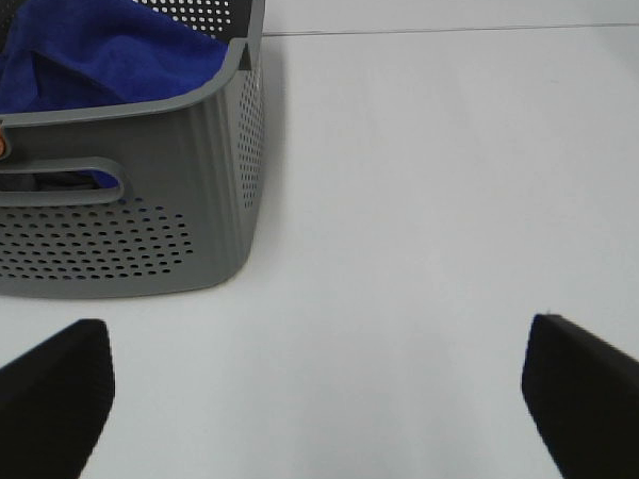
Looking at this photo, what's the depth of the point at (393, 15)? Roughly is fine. Looks like 28 inches.
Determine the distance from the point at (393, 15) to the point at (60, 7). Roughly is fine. It comes to 17 inches.
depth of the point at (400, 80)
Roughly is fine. 24 inches or so.
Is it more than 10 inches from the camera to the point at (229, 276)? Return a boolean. True
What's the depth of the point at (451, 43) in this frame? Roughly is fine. I'd say 27 inches.
